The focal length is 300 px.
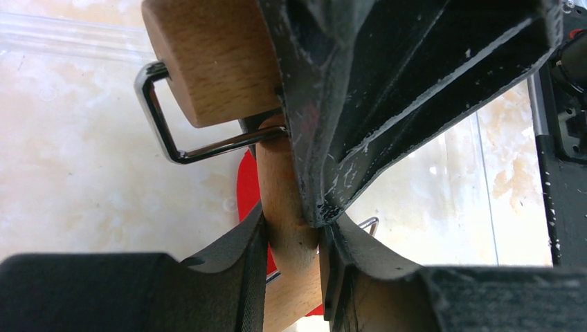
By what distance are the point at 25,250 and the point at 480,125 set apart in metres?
0.36

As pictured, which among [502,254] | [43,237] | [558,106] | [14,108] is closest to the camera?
[43,237]

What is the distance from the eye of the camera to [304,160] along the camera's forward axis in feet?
0.23

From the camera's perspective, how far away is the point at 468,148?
0.27m

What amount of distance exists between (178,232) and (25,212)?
0.304 feet

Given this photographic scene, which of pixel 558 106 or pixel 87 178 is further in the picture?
pixel 558 106

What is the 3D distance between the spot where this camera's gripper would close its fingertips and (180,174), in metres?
0.10

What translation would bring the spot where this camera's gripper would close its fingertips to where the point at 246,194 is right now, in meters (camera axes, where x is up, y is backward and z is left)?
(-0.001, -0.059, 0.036)

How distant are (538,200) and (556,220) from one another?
2.2 cm

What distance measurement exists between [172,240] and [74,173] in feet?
0.26

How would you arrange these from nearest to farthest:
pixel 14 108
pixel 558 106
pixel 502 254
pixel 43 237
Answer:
pixel 43 237 < pixel 14 108 < pixel 502 254 < pixel 558 106

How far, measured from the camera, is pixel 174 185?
207 mm

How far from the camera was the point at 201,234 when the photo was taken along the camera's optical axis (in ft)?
0.66

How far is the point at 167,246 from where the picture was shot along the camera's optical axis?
0.19 meters

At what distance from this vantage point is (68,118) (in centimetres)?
20.7

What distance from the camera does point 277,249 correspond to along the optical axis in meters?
0.12

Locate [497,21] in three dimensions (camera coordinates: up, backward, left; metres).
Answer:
(0.028, -0.057, -0.039)

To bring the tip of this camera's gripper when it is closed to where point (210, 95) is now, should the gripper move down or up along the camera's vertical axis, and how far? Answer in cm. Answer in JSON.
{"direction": "up", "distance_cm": 3.4}

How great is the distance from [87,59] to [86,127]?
2.25 inches

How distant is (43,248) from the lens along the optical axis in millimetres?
180

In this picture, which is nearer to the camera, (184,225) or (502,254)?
(184,225)

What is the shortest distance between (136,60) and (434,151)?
25.4cm

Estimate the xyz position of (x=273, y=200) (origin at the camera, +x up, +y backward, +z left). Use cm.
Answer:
(-1.2, -10.5, 0.9)

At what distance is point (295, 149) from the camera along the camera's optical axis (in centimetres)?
6.9

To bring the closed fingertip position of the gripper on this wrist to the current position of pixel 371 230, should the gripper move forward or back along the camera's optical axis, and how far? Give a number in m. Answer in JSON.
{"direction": "forward", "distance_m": 0.074}

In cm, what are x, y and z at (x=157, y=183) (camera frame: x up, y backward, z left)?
(-1.2, -20.5, 9.7)

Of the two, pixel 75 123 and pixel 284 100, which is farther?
pixel 75 123
